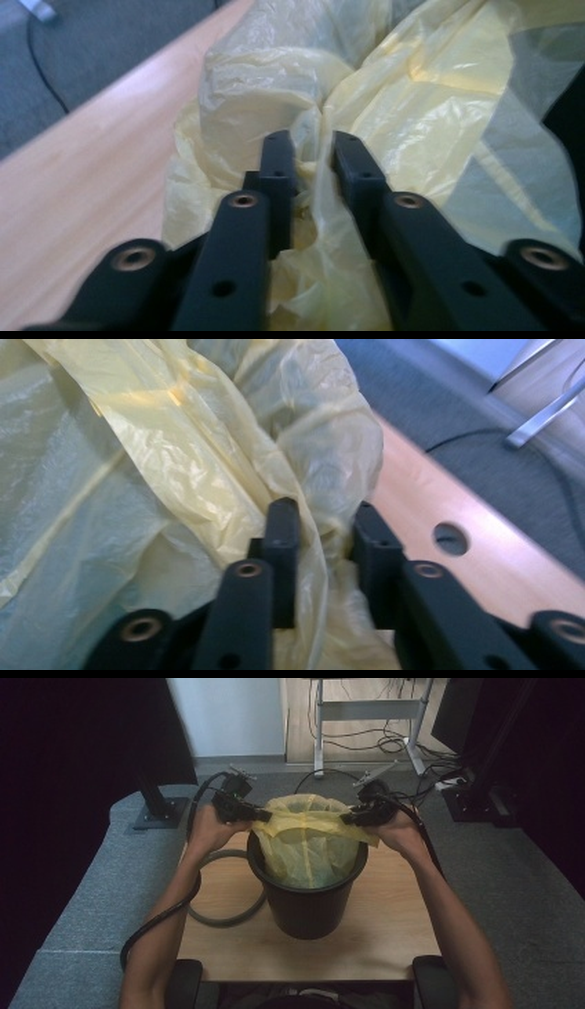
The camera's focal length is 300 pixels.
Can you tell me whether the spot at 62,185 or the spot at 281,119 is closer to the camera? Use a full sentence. Measured from the camera, the closer of the spot at 62,185 and the spot at 281,119 is the spot at 281,119.
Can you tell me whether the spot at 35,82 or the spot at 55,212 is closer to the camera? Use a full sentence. Measured from the camera, the closer of the spot at 35,82 and the spot at 55,212 is the spot at 55,212.
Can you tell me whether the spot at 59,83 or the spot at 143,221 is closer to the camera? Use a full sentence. Measured from the camera, the closer of the spot at 59,83 and the spot at 143,221 is the spot at 143,221.
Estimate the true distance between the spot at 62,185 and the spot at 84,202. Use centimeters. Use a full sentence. In the real scene, the spot at 62,185 and the spot at 84,202 are separated by 3.6 centimeters, point to point.
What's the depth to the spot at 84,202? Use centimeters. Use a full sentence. From where the picture was taken, the spot at 84,202 is about 35.3 centimeters away.
